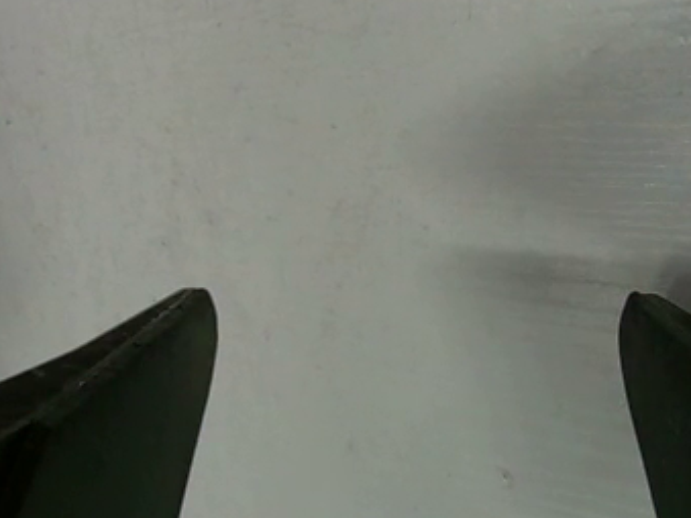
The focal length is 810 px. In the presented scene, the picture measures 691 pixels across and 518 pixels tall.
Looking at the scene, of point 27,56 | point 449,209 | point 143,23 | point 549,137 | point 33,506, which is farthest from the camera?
point 27,56

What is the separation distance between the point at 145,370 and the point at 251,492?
0.565 feet

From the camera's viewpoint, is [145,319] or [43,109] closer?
[145,319]

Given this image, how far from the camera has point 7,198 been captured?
1.179ft

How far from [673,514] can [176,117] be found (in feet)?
0.61

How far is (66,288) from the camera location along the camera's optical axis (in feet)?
1.11

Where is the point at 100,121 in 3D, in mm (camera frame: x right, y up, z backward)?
(-84, 48, -283)

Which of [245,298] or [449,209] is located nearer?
[449,209]

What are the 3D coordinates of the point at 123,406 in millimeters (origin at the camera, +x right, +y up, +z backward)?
(-29, -19, -110)

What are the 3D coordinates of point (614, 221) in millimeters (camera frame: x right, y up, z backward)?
(52, 7, -152)

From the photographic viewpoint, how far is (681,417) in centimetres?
11.1

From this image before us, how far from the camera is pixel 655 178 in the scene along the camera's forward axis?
143mm

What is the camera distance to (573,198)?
15.7 cm

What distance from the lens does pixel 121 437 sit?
0.11m

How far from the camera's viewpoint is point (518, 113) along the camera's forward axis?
0.16 m

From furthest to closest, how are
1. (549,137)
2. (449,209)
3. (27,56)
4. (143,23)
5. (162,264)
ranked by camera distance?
(27,56) → (162,264) → (143,23) → (449,209) → (549,137)

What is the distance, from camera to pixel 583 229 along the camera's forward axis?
157 mm

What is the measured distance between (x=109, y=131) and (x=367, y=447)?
0.14 m

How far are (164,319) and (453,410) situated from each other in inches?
3.62

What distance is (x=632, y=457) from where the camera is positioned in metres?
0.16

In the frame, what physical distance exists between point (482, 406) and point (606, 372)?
0.04 m

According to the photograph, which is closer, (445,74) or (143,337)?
(143,337)

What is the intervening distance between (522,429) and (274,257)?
8.8cm
